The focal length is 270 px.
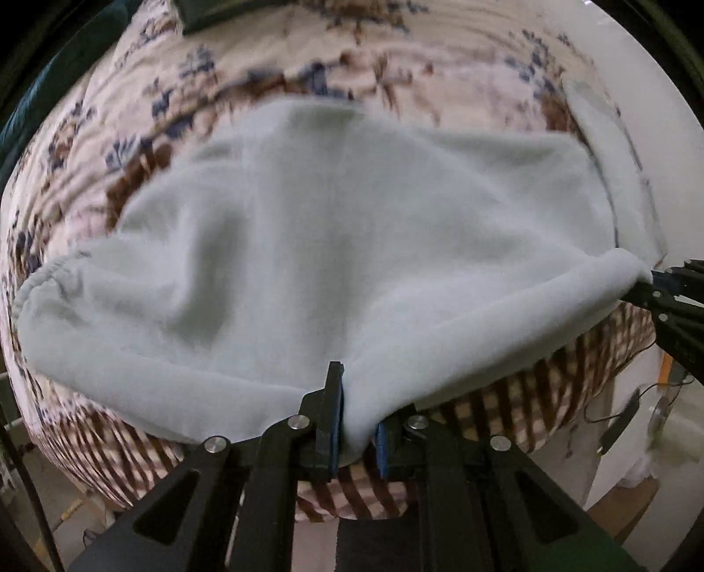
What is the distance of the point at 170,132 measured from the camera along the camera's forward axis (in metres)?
0.217

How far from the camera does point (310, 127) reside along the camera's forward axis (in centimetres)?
17.6

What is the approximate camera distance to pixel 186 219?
16.7 cm

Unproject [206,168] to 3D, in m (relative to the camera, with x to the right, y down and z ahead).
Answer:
(-0.123, -0.107, 0.182)

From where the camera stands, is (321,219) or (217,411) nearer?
(217,411)

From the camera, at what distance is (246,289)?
0.510ft

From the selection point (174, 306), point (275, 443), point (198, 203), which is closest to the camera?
point (275, 443)

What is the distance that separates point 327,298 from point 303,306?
0.014 metres

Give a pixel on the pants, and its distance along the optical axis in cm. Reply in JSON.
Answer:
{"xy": [335, 247], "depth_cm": 15.7}

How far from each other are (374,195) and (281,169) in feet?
0.224

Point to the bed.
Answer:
(396,57)

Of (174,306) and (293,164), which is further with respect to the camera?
(293,164)

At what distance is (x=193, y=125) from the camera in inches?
8.64

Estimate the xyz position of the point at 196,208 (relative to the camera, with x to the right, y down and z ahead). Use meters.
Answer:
(-0.116, -0.066, 0.167)

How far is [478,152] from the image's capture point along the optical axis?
170 millimetres

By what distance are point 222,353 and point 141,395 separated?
2.36 inches

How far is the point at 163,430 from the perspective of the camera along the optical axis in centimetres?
11.5

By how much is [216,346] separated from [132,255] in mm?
119

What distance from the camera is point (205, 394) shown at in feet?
0.401
